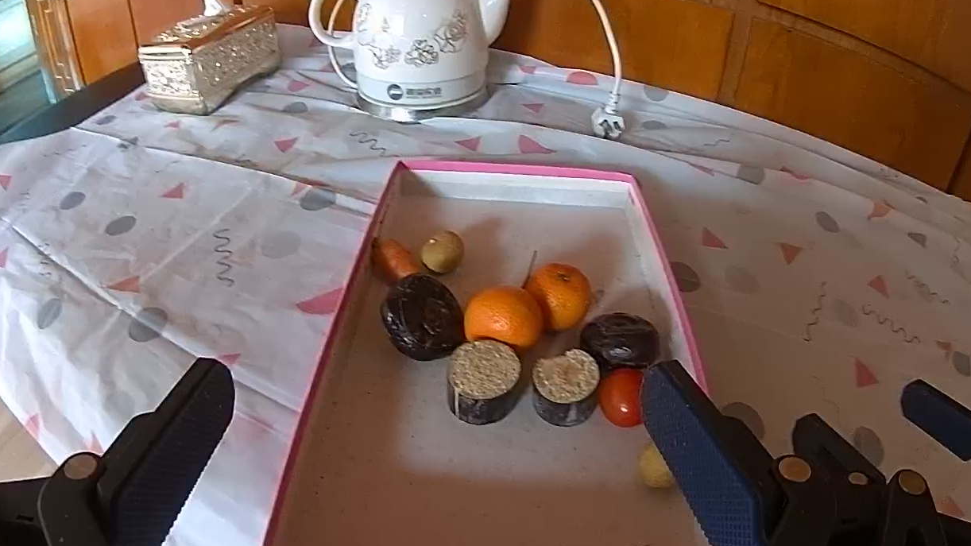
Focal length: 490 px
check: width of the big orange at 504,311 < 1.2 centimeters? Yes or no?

no

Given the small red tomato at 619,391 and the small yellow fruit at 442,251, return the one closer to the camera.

the small red tomato

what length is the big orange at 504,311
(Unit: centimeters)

4.0 centimeters

